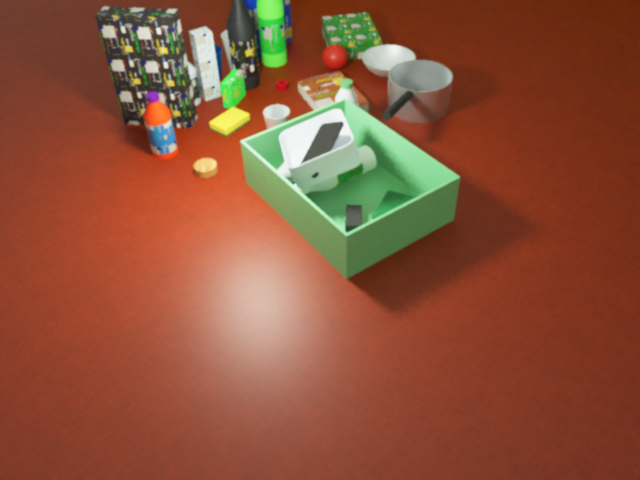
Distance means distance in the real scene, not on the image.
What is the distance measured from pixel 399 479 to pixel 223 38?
1.356m

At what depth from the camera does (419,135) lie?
1689mm

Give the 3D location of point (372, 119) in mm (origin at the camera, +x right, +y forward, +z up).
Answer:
(124, 1536, 285)

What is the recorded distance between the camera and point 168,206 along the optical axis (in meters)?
1.508

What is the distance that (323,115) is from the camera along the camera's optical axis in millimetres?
1503

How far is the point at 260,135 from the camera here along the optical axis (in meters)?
1.502

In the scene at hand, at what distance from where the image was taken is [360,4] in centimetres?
228.7

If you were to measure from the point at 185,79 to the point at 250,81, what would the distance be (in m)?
0.251

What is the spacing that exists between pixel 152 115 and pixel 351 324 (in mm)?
730

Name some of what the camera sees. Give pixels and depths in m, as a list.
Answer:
- bowl (385,58): 1.968 m
- sponge (229,122): 1.714 m

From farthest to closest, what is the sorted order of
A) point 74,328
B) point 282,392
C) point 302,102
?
point 302,102 > point 74,328 > point 282,392

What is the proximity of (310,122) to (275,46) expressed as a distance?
532 mm

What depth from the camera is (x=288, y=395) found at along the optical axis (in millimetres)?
1126

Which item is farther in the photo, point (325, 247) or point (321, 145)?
point (321, 145)

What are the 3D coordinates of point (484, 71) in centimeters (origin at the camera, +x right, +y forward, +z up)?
(48.7, 192.0, 49.8)

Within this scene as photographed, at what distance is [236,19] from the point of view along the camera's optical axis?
68.70 inches

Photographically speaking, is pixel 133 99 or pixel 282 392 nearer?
pixel 282 392

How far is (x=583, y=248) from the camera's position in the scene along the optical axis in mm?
1369
